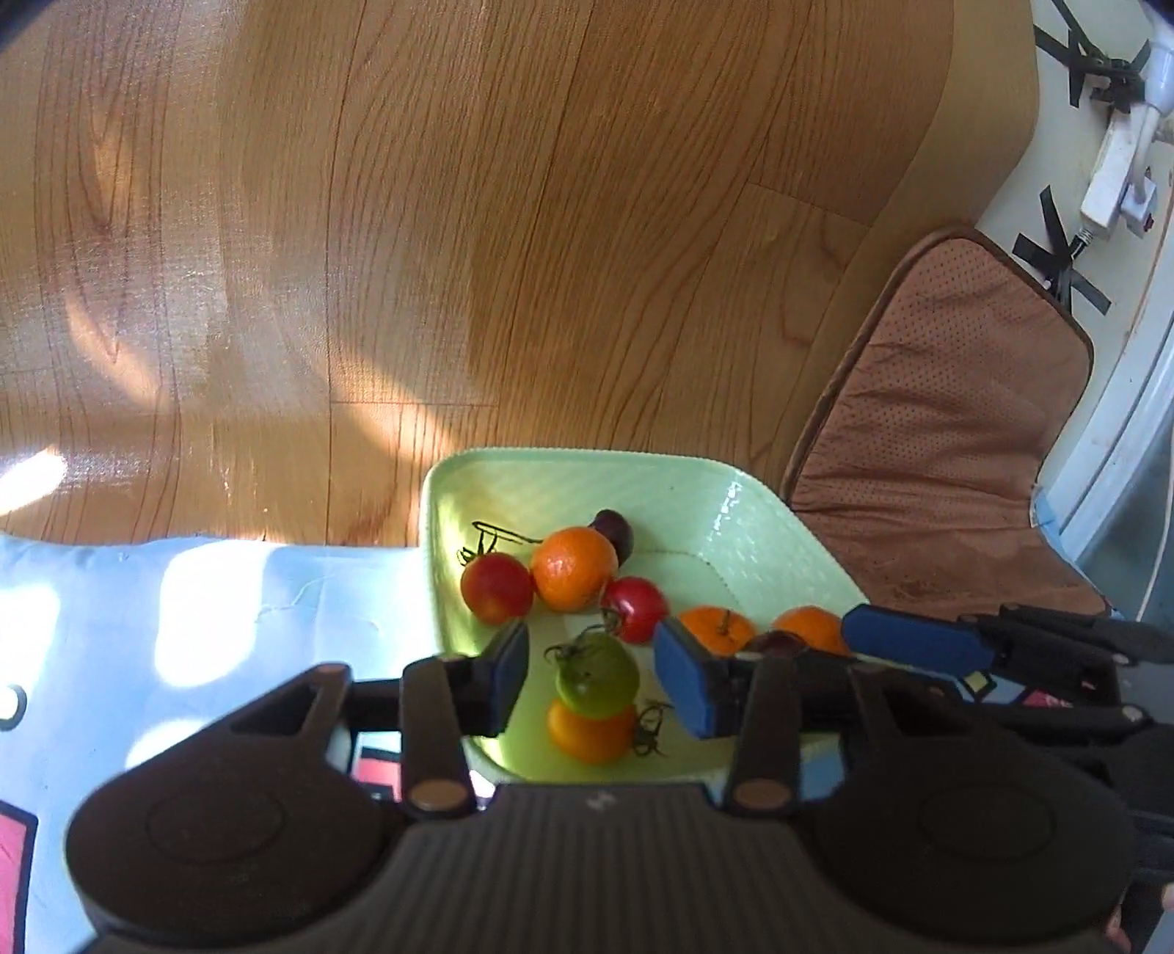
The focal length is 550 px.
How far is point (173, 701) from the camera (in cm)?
14.9
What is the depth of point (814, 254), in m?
0.258
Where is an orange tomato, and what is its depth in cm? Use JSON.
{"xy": [588, 740], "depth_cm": 16.9}
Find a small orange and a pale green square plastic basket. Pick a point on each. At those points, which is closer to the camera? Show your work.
Small orange: at (572, 564), depth: about 22.4 cm
Pale green square plastic basket: at (715, 538), depth: about 29.4 cm
Depths: 22.4 < 29.4
Closer: small orange
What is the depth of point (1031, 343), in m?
0.323
